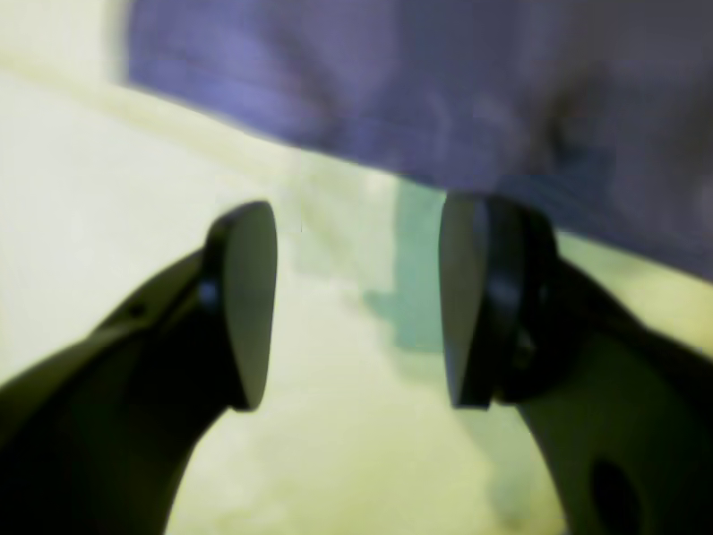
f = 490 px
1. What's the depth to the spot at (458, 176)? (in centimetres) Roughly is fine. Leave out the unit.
19
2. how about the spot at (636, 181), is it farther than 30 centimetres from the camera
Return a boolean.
false
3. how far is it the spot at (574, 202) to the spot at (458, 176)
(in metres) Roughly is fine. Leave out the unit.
0.04
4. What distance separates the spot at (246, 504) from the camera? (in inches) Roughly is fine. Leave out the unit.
12
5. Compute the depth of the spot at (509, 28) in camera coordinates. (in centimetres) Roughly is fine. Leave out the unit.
16
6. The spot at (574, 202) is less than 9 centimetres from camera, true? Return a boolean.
false
